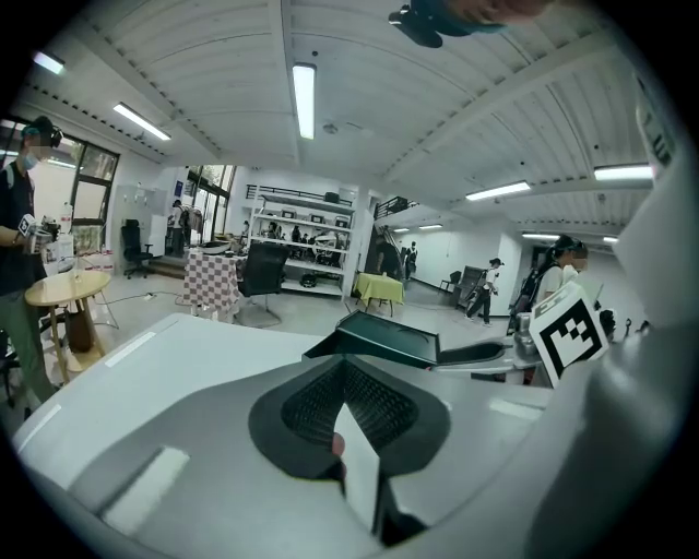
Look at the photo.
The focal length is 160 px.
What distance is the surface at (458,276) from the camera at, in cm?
484.0 cm
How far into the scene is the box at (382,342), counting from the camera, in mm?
352 mm
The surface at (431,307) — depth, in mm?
4224 mm
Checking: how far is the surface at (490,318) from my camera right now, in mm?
4034 mm
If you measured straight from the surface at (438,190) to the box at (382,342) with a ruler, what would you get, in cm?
442.0 cm
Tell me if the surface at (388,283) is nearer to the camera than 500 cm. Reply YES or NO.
YES
